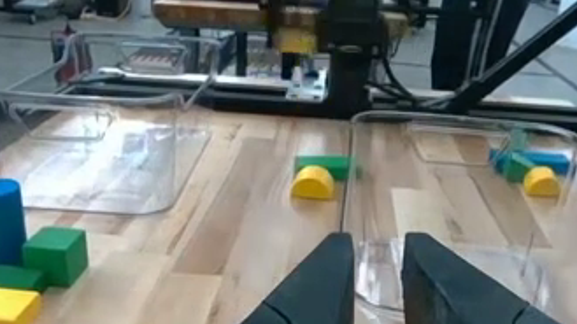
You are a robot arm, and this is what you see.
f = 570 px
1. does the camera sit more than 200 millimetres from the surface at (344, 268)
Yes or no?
No.
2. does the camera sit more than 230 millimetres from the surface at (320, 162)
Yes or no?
Yes.
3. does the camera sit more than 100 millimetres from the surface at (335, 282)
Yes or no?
No.
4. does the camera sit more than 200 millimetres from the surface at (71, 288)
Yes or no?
Yes.
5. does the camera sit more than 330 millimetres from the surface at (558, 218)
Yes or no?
Yes.
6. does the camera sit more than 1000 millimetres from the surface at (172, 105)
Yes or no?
No.
